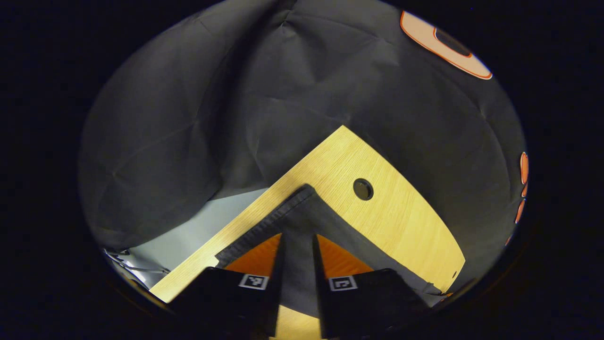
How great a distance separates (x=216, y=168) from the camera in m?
0.649

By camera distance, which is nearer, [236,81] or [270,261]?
[270,261]

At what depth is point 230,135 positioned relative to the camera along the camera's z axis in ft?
1.816

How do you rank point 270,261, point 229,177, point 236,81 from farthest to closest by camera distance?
point 229,177, point 236,81, point 270,261

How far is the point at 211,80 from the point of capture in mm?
288

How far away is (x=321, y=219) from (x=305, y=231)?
38 millimetres

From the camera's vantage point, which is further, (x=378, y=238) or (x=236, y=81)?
(x=236, y=81)

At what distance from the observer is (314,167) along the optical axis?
0.987 feet

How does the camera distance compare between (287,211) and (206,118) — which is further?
(206,118)

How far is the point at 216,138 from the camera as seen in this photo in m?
0.498

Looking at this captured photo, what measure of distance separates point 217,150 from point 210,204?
531 mm

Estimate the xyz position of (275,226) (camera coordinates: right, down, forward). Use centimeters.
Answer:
(-4.1, 9.4, 22.0)

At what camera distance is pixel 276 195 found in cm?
24.9

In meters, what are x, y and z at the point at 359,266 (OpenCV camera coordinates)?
(0.043, 0.078, 0.086)

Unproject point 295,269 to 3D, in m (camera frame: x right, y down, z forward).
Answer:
(-0.010, 0.171, 0.194)

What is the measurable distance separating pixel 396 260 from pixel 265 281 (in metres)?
0.334

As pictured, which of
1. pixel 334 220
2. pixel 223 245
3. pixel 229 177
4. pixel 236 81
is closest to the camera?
pixel 223 245

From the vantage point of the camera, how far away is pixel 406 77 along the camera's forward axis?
226mm

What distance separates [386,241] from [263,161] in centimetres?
63.3

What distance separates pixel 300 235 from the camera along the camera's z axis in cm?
22.6

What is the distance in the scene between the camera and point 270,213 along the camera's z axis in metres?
0.228

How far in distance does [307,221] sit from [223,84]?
1.560ft

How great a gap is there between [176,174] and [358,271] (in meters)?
0.633
